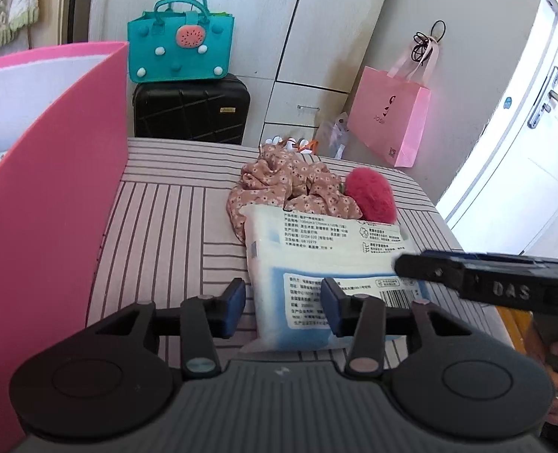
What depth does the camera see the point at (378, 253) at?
199 millimetres

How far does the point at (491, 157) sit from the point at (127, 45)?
823 millimetres

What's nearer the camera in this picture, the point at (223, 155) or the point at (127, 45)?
the point at (127, 45)

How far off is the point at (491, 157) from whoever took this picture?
587 millimetres

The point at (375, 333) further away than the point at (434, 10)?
no

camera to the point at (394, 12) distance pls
768 millimetres

